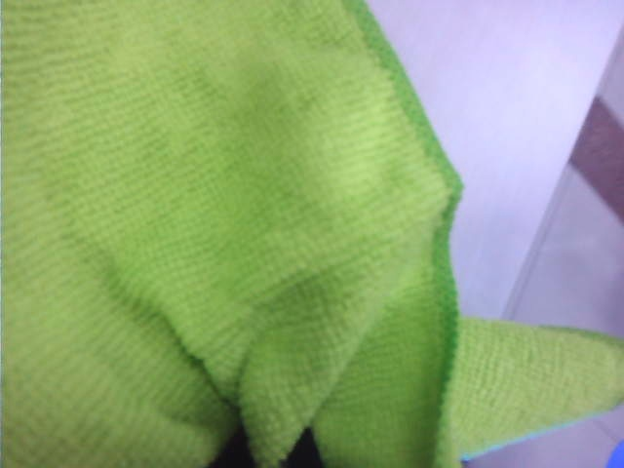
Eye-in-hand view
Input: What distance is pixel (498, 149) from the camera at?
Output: 149 mm
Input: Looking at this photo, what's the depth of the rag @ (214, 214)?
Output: 86 mm
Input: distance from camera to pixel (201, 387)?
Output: 84 mm
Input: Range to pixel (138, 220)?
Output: 87 mm
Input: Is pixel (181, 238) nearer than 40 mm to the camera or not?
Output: no
